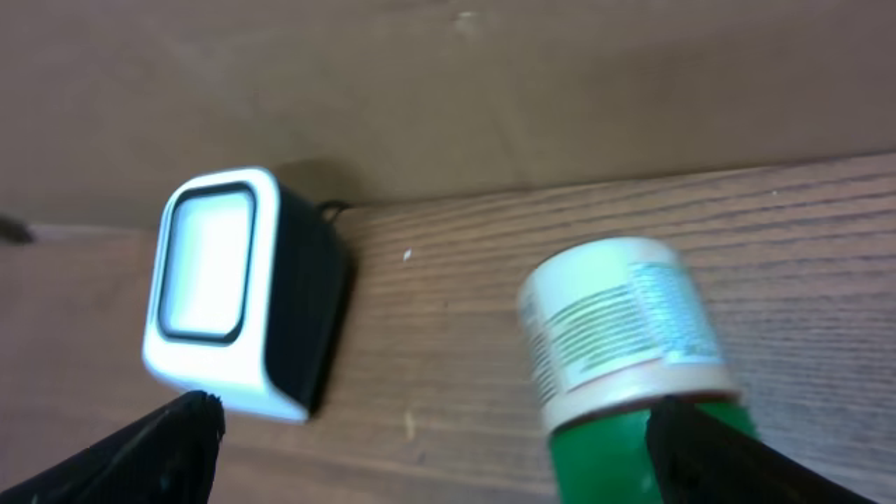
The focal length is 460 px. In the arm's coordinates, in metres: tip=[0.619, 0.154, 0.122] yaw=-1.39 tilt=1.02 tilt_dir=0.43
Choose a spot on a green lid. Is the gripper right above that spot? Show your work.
Green lid: pixel (598, 450)
Going straight down, the gripper lands at: (557, 472)
Gap right in the picture ≈ 0.024 m
Gap up in the picture ≈ 0.000 m
Picture right, in the arm's axes = (cos(yaw), sin(yaw)) = (cos(-1.39), sin(-1.39)) = (0.180, -0.984)
Picture up, in the arm's axes = (-sin(yaw), cos(yaw)) = (0.984, 0.180)
Move = gap right × picture right + gap up × picture up = 0.024 × (0.180, -0.984) + 0.000 × (0.984, 0.180) = (0.004, -0.024) m
Goal = tip + move = (0.619, 0.154) + (0.004, -0.024) = (0.623, 0.130) m
Length of the move = √(0.004² + (-0.024)²) = 0.024 m
Lined up (within 0.02 m)? 0.024 ≥ 0.02, so no
